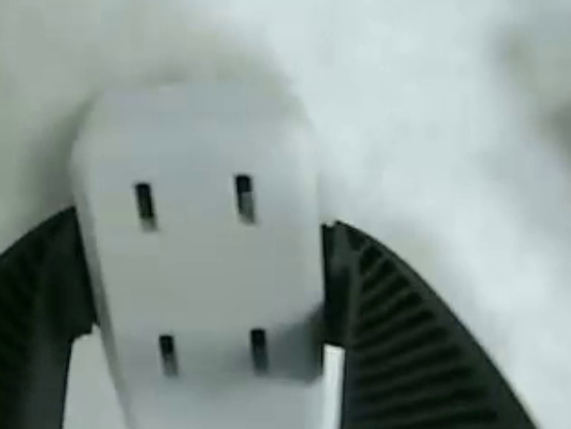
Question: In this picture, how far from the camera is the spot at column 106, row 345? Roughly is fine.
Answer: about 12 centimeters

Question: Seen from the camera, which is farther off, the spot at column 502, row 382 or the outlet block at pixel column 194, row 333?
Answer: the outlet block at pixel column 194, row 333

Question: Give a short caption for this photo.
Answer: White slotted block between black gripper fingers

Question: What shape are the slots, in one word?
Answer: Rectangular

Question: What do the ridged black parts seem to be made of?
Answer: They seem to be made of plastic or rubber.

Question: From where this photo was taken, how far away is the spot at column 309, row 311? Roughly is fine.
Answer: about 11 centimeters

Question: depth of the spot at column 59, row 22
Roughly is fine.
Answer: about 11 centimeters

